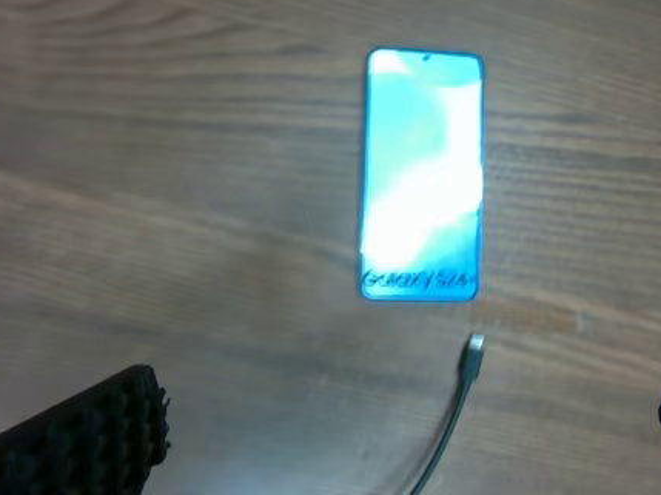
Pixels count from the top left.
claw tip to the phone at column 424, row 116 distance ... 9 in
